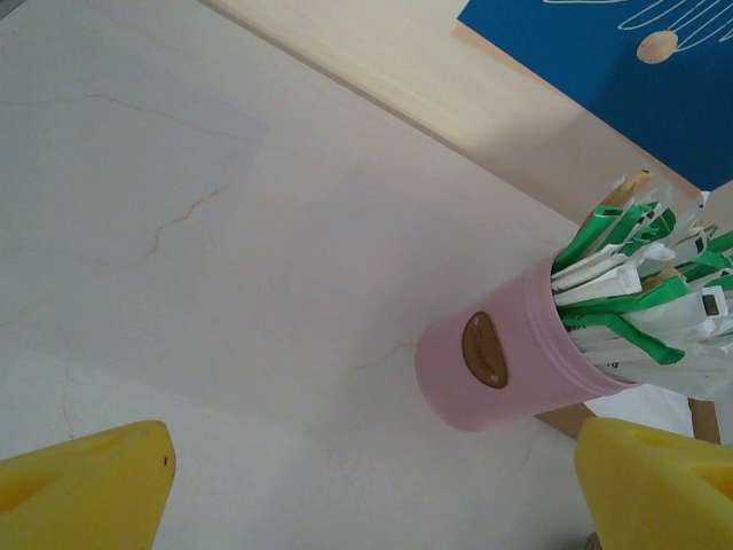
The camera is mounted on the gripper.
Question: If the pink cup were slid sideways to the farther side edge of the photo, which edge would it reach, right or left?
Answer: Left

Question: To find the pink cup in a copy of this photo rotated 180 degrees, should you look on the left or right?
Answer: Left

